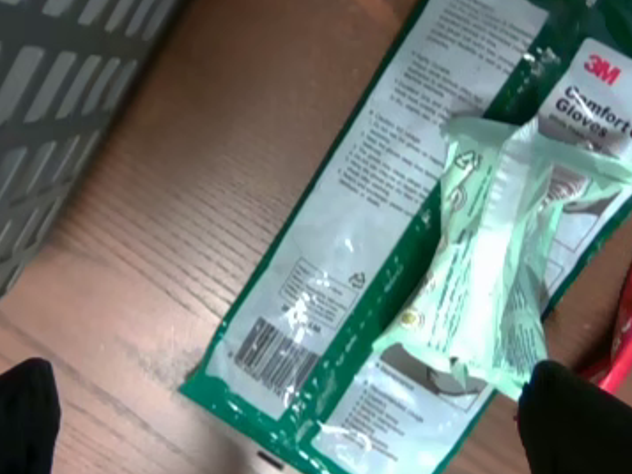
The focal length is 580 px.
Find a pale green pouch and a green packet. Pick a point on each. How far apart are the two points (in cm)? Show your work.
Pale green pouch: at (466, 328), depth: about 24.4 cm
Green packet: at (569, 32), depth: about 26.0 cm
Difference across the image: about 14.0 cm
Depth difference = 26.0 - 24.4 = 1.6 cm
Total distance = sqrt(difference across the image^2 + depth difference^2) = sqrt(14.0^2 + 1.6^2) = 14.1 cm
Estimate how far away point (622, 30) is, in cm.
25.7
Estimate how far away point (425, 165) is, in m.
0.27
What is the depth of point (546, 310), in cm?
28.1
